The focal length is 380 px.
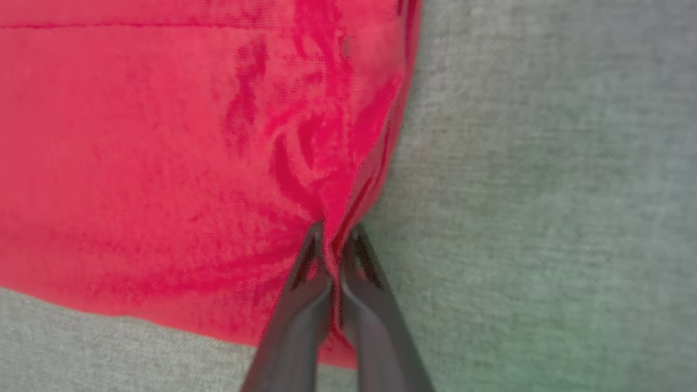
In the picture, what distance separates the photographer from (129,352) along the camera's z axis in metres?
0.11

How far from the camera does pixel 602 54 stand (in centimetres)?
7.4

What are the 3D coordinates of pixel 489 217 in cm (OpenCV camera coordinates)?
(3.0, 0.5, 8.1)

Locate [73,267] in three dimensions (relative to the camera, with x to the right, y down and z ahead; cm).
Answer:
(-8.9, 2.3, 11.3)

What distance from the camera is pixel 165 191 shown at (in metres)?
0.10

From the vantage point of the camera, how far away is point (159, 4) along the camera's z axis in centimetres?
9.6

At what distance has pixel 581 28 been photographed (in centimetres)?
7.4

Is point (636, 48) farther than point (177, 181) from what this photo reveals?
No

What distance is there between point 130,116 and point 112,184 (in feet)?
0.07

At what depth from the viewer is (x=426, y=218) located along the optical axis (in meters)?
0.09

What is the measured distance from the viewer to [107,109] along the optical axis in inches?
4.12

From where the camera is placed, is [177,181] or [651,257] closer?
[651,257]

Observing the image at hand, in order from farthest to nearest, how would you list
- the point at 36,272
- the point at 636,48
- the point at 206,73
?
the point at 36,272 → the point at 206,73 → the point at 636,48

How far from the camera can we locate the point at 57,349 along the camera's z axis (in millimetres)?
120

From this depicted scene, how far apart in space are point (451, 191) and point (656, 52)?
0.05 meters

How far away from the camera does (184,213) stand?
101 mm

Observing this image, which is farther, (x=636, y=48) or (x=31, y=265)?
(x=31, y=265)

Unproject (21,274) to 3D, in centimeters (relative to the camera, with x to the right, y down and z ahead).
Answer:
(-11.3, 2.7, 11.9)

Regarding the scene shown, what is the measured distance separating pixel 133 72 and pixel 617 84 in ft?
0.38

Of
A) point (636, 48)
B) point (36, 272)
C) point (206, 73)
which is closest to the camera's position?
point (636, 48)

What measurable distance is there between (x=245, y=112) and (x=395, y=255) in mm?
51

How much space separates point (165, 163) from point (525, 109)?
0.09 meters

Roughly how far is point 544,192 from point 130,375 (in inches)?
5.13
